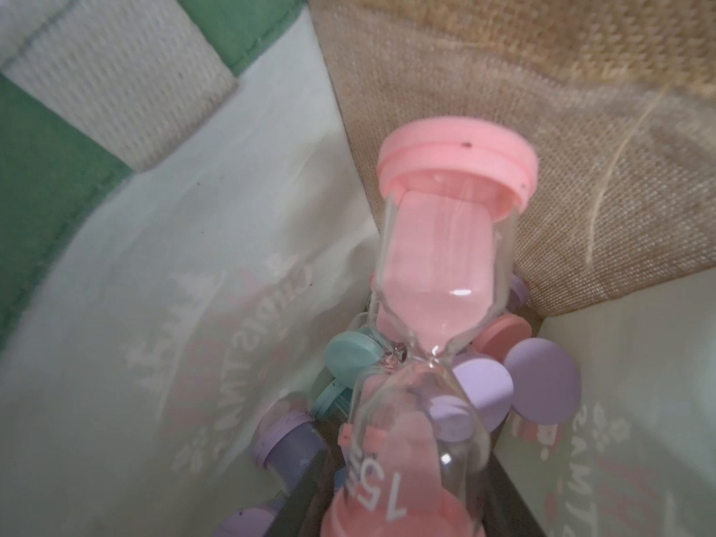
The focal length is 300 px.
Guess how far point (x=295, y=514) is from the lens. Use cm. 6.4 cm.
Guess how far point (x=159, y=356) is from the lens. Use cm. 12.3 cm.
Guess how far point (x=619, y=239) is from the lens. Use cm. 10.7 cm.
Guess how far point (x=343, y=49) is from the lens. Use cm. 10.2 cm.
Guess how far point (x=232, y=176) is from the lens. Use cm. 11.0 cm.
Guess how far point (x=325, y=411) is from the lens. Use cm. 22.7 cm.
